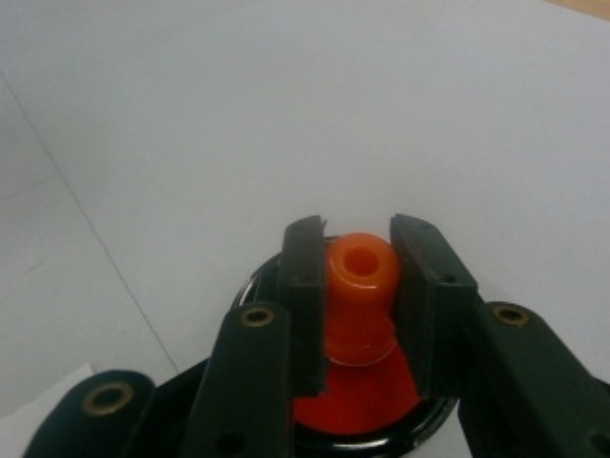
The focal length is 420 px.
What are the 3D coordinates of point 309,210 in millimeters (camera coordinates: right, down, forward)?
(2, -7, 164)

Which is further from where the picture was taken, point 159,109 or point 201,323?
point 159,109

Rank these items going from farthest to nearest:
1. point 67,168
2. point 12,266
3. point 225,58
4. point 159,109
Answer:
1. point 225,58
2. point 159,109
3. point 67,168
4. point 12,266

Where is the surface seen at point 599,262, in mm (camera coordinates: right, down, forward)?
(102, 12, 138)

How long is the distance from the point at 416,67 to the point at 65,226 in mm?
186

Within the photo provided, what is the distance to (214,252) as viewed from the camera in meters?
0.15

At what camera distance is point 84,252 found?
6.30 inches

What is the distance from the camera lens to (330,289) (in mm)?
89

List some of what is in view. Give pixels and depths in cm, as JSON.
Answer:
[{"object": "black dish", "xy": [366, 405], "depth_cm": 10.5}]

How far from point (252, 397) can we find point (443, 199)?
0.13 m

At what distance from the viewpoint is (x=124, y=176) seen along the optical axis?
185 mm

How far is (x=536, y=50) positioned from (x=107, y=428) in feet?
0.86

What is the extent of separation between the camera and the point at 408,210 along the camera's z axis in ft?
0.53

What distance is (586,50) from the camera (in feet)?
0.73

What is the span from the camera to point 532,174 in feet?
0.55

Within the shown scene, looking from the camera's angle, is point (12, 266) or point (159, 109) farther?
point (159, 109)

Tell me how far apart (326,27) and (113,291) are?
0.20 metres

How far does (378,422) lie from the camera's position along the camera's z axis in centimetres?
10.2
